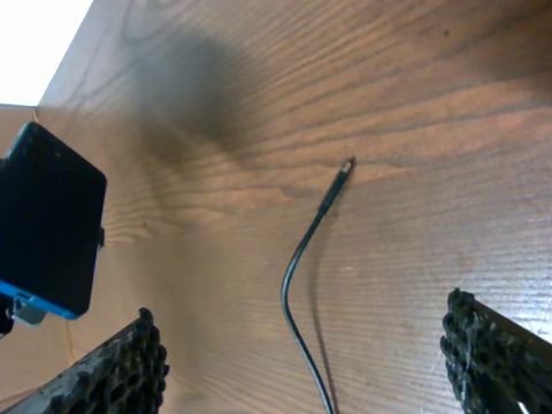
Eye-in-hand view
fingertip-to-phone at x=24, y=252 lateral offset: left by 151 mm
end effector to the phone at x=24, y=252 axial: 106 mm
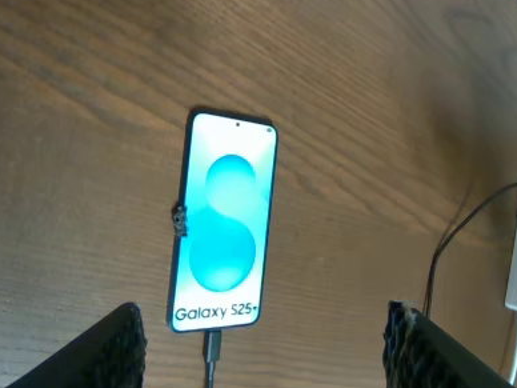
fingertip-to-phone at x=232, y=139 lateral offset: left by 29 mm
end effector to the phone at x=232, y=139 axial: 229 mm
